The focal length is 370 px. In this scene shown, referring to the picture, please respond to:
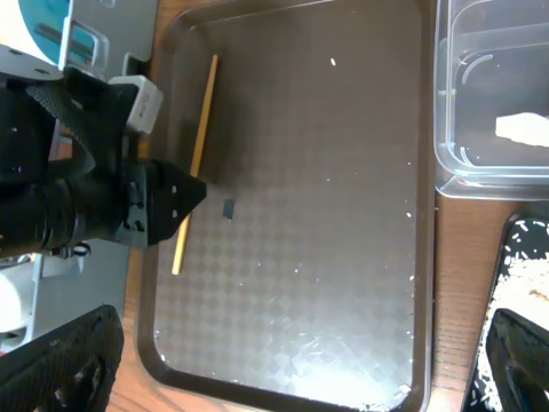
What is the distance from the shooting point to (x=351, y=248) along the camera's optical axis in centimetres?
32.9

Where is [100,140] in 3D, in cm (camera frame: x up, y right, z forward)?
(4.6, -12.0, 26.5)

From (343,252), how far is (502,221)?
0.433ft

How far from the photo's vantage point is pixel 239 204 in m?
0.381

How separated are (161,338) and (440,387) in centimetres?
27.9

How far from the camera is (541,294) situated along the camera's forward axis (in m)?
0.263

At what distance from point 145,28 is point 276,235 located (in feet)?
0.957

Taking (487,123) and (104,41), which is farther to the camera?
(104,41)

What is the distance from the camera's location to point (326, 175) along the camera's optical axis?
0.345m

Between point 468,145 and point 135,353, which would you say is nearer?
point 468,145

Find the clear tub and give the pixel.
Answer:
(463,136)

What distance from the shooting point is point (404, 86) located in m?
0.321

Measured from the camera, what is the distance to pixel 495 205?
0.284m

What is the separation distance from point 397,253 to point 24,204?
0.269 metres

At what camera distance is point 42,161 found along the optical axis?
22.8 centimetres

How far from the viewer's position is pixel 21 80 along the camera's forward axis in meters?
0.201

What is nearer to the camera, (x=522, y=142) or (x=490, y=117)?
(x=522, y=142)

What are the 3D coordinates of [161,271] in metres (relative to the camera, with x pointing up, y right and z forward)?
(-0.072, -0.122, 0.414)
